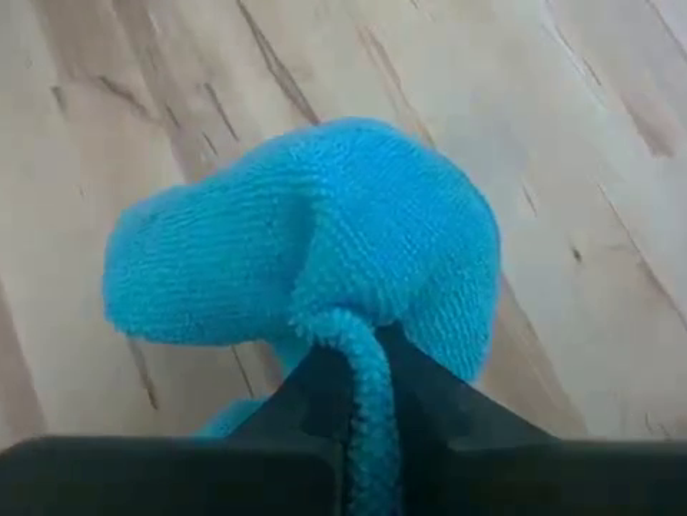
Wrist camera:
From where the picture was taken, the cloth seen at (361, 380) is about 8.1 cm away.
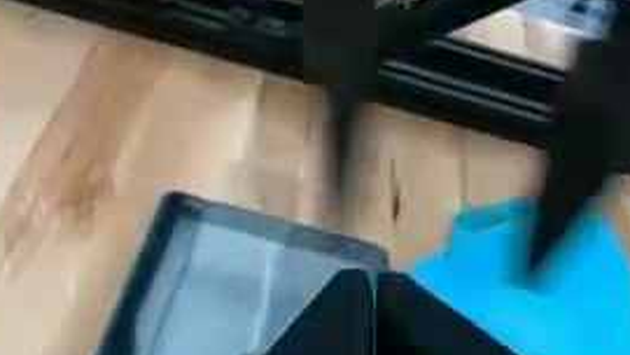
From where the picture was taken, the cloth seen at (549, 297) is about 34.8 cm away.
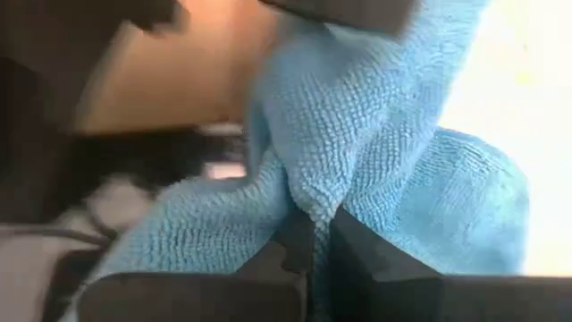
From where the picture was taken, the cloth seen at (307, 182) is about 9.6 cm away.
